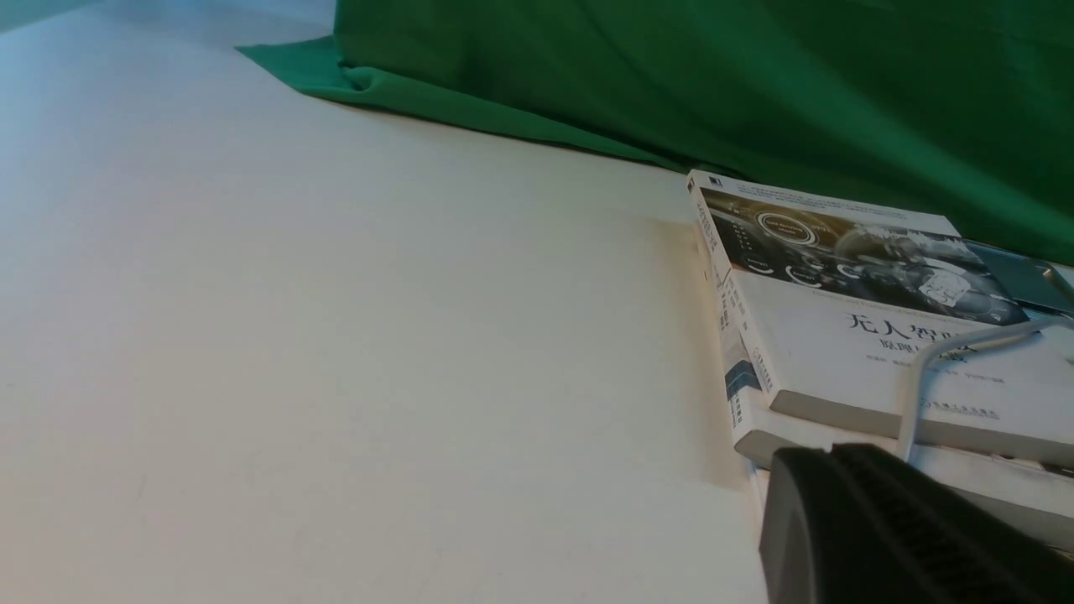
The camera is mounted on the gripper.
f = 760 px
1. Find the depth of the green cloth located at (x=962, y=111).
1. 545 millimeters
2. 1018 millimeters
1
